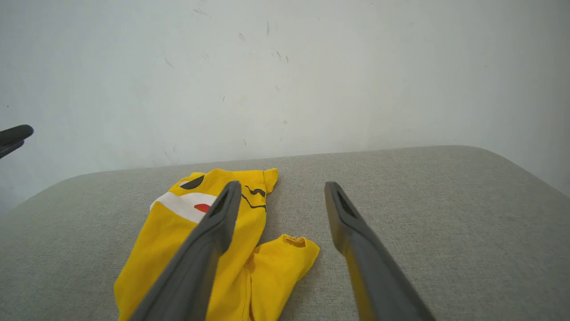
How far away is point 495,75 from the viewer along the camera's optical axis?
466 millimetres

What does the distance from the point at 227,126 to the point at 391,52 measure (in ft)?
1.456

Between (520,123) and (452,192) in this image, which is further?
(520,123)

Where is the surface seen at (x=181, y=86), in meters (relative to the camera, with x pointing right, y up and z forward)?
(-0.266, 0.193, 0.578)

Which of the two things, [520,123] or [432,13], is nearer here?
[432,13]

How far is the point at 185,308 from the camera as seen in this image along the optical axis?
0.057 metres

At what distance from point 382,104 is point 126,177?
0.630 m

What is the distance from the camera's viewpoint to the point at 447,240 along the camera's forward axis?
0.776 feet

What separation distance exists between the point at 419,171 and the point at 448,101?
269 millimetres

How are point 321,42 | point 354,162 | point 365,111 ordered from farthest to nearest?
point 365,111 → point 321,42 → point 354,162

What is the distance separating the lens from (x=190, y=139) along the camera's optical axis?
2.158 feet

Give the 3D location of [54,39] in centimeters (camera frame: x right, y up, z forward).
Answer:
(-61.5, 32.2, 55.7)

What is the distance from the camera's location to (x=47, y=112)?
673mm

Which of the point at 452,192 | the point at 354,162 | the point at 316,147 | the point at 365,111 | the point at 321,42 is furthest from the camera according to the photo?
the point at 316,147

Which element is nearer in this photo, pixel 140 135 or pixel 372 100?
pixel 372 100

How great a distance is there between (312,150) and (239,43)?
326 millimetres

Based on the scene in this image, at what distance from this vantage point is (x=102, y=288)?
237 mm

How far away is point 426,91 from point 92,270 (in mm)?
687

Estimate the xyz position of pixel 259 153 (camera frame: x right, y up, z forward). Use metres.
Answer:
(-0.067, 0.018, 0.649)

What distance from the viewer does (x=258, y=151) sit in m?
0.647

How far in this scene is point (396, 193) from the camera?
319 millimetres

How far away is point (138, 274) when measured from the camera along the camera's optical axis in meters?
0.173

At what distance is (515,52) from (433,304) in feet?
1.875
